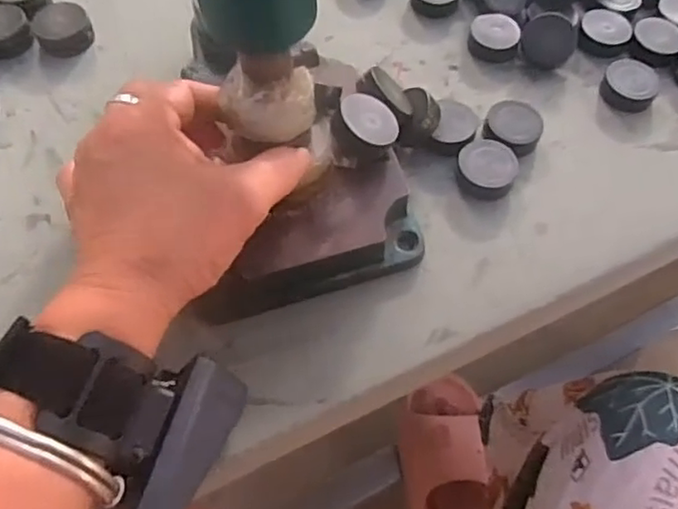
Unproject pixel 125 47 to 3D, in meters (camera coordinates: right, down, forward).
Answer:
(-0.136, -0.133, 0.404)

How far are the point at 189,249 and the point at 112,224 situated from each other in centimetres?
3.0

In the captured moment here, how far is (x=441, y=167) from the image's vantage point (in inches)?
14.10

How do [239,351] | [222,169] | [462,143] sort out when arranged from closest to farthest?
[222,169]
[239,351]
[462,143]

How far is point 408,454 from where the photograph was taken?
75.6 centimetres

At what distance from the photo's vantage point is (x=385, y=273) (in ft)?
1.086

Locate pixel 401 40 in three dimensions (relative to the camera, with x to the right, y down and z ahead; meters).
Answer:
(0.042, -0.142, 0.411)

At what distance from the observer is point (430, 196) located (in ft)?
1.147

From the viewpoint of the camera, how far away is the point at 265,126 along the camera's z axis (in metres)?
0.276

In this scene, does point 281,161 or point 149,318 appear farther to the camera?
point 281,161

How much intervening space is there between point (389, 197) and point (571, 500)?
0.234 metres

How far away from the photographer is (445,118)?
357 mm

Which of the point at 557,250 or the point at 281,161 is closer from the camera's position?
the point at 281,161

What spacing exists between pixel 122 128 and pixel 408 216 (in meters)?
0.150

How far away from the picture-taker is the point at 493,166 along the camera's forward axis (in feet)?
1.135

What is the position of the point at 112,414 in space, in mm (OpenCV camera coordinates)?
(-76, 53, 225)

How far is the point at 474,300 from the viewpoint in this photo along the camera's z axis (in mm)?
323

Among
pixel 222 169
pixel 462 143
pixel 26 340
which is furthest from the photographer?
pixel 462 143

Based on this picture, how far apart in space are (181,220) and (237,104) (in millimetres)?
60

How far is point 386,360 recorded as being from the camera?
30.8 cm

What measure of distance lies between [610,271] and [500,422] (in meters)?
0.299

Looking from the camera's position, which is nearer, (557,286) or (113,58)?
(557,286)

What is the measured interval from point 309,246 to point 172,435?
3.99 inches
